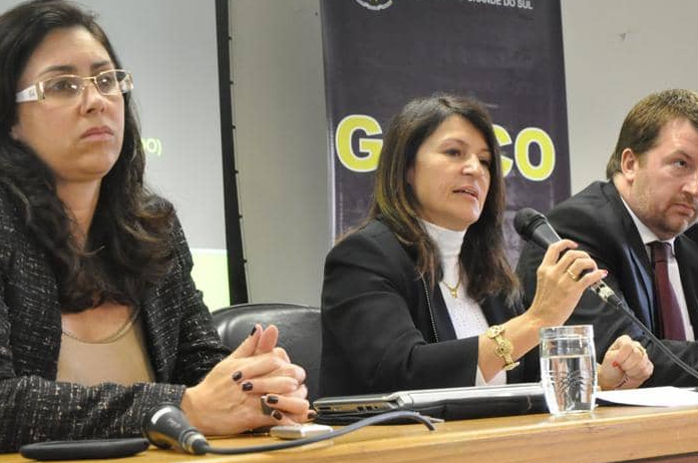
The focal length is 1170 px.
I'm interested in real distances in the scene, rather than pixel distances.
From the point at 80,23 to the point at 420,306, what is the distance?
84 cm

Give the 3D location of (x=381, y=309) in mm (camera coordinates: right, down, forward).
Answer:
(59, 141, 2119)

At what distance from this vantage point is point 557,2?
4.47m

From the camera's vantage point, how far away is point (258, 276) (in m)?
4.08

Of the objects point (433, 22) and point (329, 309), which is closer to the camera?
point (329, 309)

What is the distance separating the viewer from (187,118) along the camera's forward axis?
3619 millimetres

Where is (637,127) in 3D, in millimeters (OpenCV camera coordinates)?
(720, -259, 2885)

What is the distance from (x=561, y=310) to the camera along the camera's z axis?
187 centimetres

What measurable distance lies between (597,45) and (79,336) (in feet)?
12.9

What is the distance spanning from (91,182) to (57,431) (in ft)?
1.78

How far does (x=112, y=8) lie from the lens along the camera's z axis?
3.47 m

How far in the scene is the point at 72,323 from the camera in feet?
5.57

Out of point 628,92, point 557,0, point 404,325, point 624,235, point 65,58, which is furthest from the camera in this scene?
point 628,92

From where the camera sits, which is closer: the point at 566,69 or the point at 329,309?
the point at 329,309

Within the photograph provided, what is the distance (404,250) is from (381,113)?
1.73 metres

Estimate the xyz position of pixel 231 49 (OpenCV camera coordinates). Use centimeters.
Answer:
(-41, -64, 408)

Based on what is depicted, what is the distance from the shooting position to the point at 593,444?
125 centimetres

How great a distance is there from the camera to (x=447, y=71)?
4.17 m

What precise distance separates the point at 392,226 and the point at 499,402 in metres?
0.83

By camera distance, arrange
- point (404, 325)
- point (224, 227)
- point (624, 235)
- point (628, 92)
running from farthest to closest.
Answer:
point (628, 92) > point (224, 227) > point (624, 235) > point (404, 325)

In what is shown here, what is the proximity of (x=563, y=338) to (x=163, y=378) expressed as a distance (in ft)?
1.98

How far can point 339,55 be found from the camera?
153 inches

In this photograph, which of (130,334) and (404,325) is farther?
(404,325)
